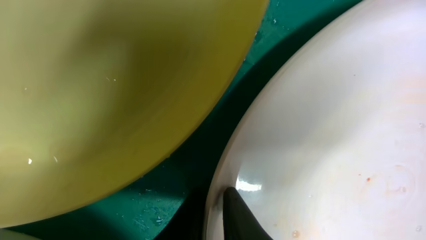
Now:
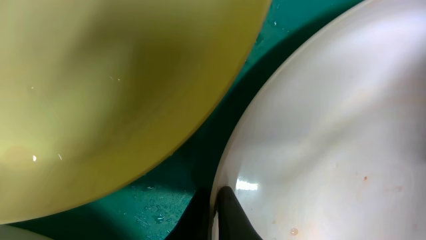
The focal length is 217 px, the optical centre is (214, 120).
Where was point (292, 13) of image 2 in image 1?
[290, 12]
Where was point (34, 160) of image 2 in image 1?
[29, 163]
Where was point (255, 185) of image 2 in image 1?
[257, 186]
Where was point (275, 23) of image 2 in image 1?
[274, 21]
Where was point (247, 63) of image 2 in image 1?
[244, 63]
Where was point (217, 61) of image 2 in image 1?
[214, 62]
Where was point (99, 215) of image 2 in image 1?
[97, 218]
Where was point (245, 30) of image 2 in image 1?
[242, 30]
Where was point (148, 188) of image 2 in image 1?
[146, 190]
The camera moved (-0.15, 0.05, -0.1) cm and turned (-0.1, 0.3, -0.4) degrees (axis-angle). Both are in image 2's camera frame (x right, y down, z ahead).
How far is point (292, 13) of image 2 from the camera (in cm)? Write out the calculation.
Same point in image 1: (290, 12)
Lens distortion: small
With the camera's turn undone = (290, 12) rotated by (0.1, -0.3, 0.4) degrees = (290, 12)
Parallax in x = 290 - 292 = -2 px, too small to triangulate
Estimated depth ≈ 8.0 cm
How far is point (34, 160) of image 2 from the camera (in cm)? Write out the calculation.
Same point in image 1: (29, 163)
Lens distortion: small
With the camera's turn undone = (29, 163) rotated by (0.1, -0.3, 0.4) degrees = (27, 161)
Parallax in x = 27 - 34 = -7 px, too small to triangulate
Estimated depth ≈ 8.3 cm
